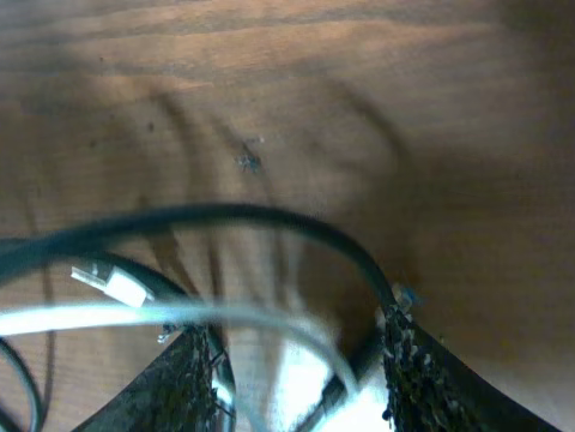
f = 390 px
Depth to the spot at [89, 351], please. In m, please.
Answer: 0.164
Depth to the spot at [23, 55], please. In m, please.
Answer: 0.193
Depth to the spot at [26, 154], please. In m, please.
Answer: 0.186
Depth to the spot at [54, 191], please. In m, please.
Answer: 0.178
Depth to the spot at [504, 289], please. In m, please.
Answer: 0.113
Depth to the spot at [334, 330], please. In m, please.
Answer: 0.129
